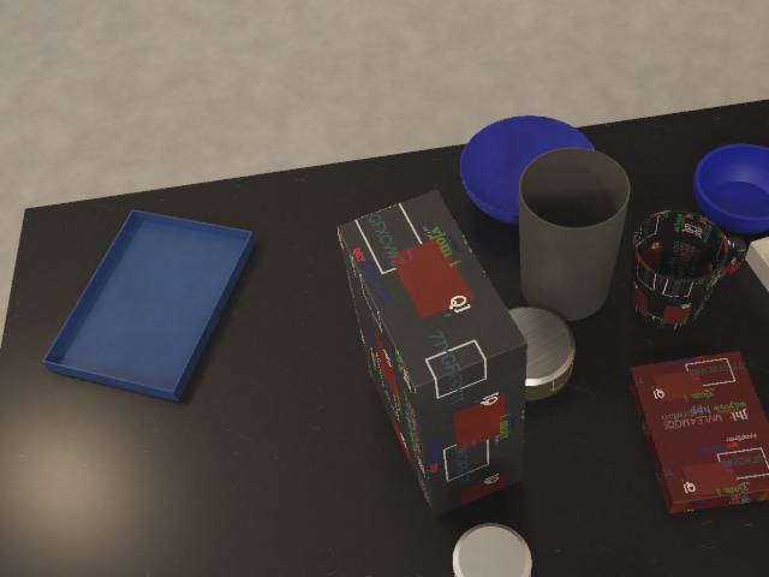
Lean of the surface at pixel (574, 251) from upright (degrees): 1
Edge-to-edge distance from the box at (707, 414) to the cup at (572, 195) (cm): 7.4
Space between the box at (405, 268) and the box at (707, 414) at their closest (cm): 11.3
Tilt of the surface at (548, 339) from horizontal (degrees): 0
